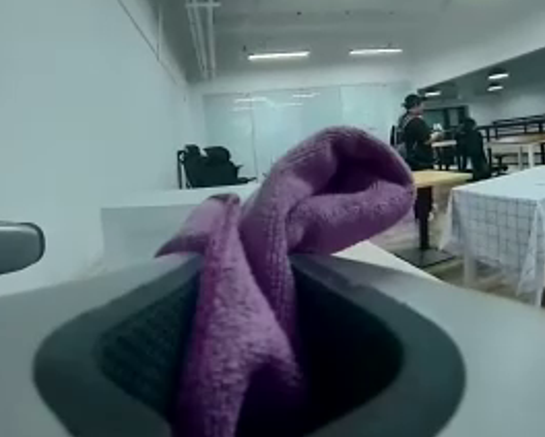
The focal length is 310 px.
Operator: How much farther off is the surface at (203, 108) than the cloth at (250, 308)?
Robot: 502 cm
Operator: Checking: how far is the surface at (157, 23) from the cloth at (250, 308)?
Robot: 348 cm
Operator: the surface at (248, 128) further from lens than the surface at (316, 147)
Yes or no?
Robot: Yes
